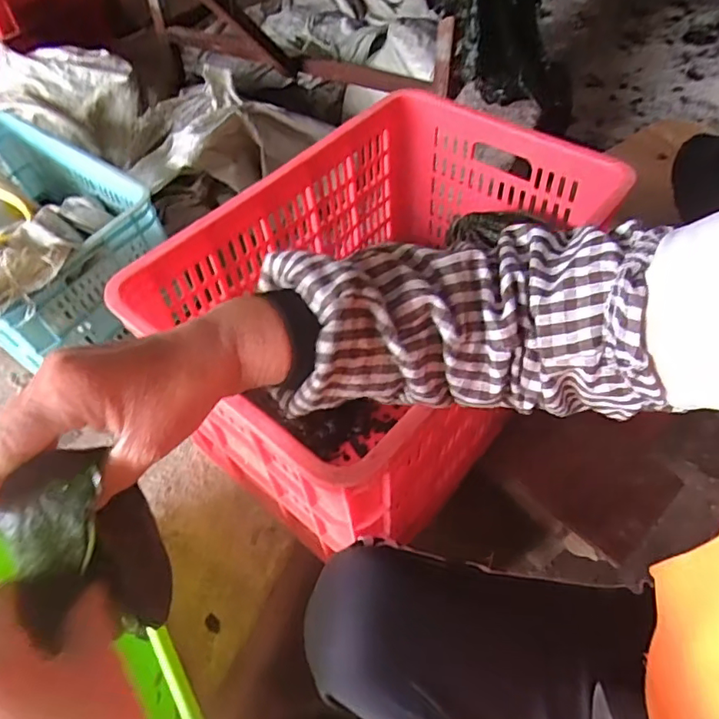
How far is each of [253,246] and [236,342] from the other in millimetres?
446

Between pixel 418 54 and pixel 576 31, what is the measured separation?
0.45 meters

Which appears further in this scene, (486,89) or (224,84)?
(224,84)

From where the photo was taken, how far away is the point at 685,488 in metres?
0.74

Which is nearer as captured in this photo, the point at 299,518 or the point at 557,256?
the point at 557,256

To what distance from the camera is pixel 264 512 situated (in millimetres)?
729

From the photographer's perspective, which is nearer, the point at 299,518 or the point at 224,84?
the point at 299,518

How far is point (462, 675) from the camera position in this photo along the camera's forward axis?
0.39 metres

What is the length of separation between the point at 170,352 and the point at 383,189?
27.13 inches

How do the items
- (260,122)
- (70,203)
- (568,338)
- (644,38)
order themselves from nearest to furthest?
1. (568,338)
2. (70,203)
3. (260,122)
4. (644,38)

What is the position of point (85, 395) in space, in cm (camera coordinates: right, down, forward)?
(-12.0, 1.6, 24.0)

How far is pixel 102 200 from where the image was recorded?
1.22 metres

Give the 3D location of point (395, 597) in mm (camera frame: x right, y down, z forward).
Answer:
(27, 178, 410)

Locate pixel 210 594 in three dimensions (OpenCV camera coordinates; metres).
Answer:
(-0.183, 0.290, 0.676)

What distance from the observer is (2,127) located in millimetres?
1250

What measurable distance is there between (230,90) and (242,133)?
0.32 meters

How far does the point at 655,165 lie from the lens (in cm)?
104.5

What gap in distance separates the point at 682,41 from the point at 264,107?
5.081ft

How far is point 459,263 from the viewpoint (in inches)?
12.70

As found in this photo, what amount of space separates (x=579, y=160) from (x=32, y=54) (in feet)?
4.80

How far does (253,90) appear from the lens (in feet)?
6.71

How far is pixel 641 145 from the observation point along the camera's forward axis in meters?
1.04

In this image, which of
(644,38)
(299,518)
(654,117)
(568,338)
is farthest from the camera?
(644,38)
